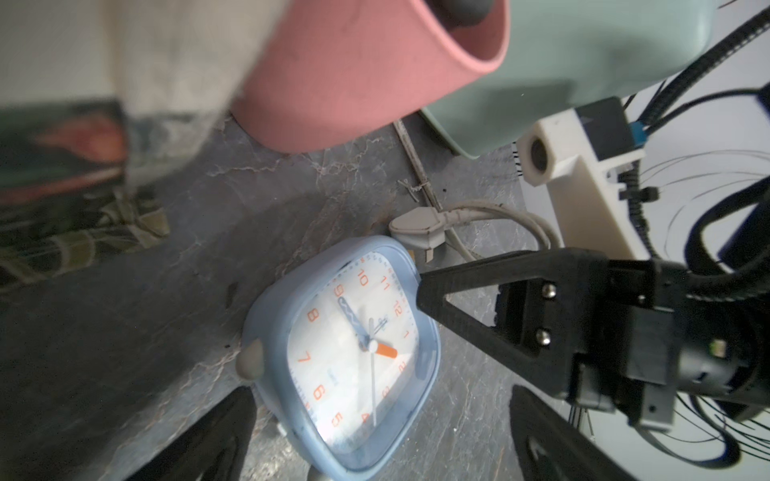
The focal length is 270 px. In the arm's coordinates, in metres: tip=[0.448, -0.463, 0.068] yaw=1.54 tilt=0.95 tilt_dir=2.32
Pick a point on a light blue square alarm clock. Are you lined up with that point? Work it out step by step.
Light blue square alarm clock: pixel (341, 354)
Where the gripper would land if it went straight down: (329, 373)
Offset right in the image ~ 0.006 m
Offset up in the image ~ 0.006 m
Image right, in the arm's axes = (cos(yaw), sin(yaw)) = (cos(1.54), sin(1.54)) = (0.031, 1.000)
Image up, in the arm's axes = (-sin(yaw), cos(yaw)) = (-1.000, 0.031)
Move = offset right * image right + offset up * image up = 0.006 * (0.031, 1.000) + 0.006 * (-1.000, 0.031) = (-0.006, 0.006) m
New position = tip + move = (0.448, -0.463) + (-0.006, 0.006) = (0.442, -0.457) m
Length of the move = sqrt((-0.006)**2 + 0.006**2) = 0.008 m
Lined up (within 0.02 m)? 0.008 < 0.02, so yes
